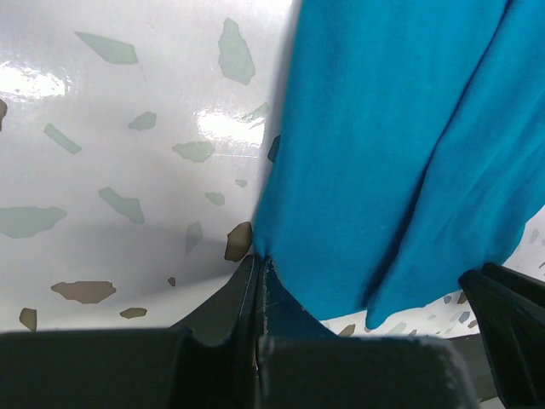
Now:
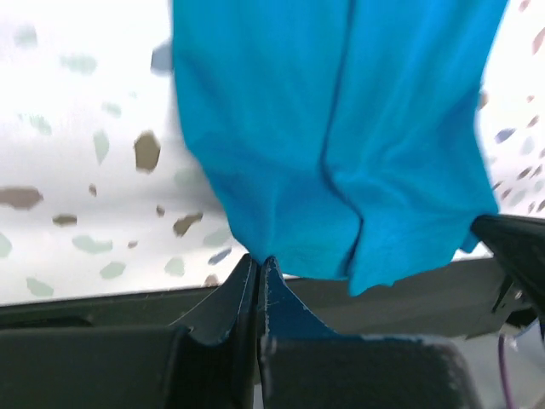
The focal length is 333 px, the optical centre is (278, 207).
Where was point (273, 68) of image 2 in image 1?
[385, 159]
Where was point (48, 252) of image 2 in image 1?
hidden
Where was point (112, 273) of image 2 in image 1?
hidden
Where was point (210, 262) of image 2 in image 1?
hidden
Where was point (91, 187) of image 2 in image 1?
[170, 279]
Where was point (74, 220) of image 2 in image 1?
[143, 312]
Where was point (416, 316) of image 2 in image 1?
hidden
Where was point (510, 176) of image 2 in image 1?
out of view
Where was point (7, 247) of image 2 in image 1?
hidden
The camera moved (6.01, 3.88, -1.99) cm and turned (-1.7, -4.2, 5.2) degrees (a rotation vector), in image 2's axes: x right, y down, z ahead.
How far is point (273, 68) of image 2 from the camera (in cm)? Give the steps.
Match in image 1: (385, 159)
Lens distortion: small
Corrected for the turn = (385, 159) rotated by (1.7, 4.2, -5.2) degrees = (408, 137)
Disparity in x = 408 - 273 = 135 px
Pixels from centre = 408 - 278 = 130 px
Depth = (focal length * move right - pixels from centre * move ahead) / disparity = (333 * 6.01 - 130 * (-1.99)) / 135 = (2001.33 - (-258.7)) / 135 = 2260.03 / 135 = 16.7 cm
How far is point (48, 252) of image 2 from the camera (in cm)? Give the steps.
Match in image 1: hidden, so can't triangulate
Estimated depth ~ 16.9 cm
